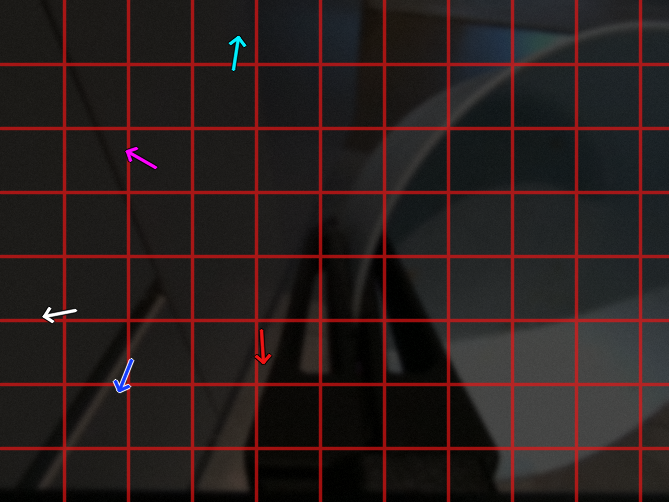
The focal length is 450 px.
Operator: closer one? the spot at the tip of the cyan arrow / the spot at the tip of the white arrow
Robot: spot at the tip of the white arrow
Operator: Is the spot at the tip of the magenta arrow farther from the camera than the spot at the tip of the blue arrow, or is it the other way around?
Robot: spot at the tip of the blue arrow
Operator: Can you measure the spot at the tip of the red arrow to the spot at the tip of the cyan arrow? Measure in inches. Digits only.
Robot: 22.7
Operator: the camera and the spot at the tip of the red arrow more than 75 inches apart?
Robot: No.
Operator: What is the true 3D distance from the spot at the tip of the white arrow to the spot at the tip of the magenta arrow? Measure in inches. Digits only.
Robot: 5.1
